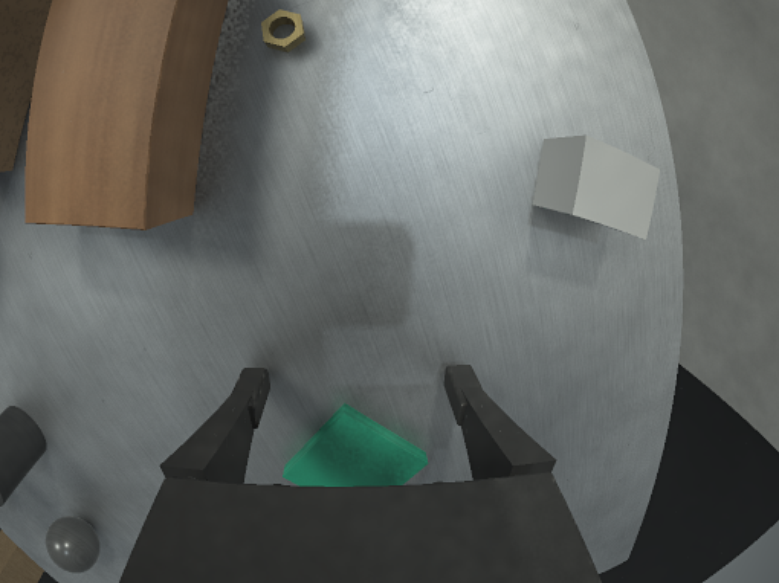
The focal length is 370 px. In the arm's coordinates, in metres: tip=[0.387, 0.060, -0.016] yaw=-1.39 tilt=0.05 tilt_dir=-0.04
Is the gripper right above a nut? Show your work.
Nut: pixel (278, 22)
Going straight down, the gripper lands at: (356, 371)
Error right in the picture ≈ -0.024 m
Error up in the picture ≈ 0.130 m
Picture right, in the arm's axes = (cos(yaw), sin(yaw)) = (cos(-1.39), sin(-1.39)) = (0.180, -0.984)
Picture up, in the arm's axes = (-sin(yaw), cos(yaw)) = (0.984, 0.180)
Move = error right * picture right + error up * picture up = -0.024 * (0.180, -0.984) + 0.130 * (0.984, 0.180) = (0.124, 0.047) m
Goal = tip + move = (0.387, 0.060) + (0.124, 0.047) = (0.511, 0.107) m
Length of the move = sqrt(0.124^2 + 0.047^2) = 0.133 m
Lined up (within 0.02 m)? 0.133 >= 0.02, so no
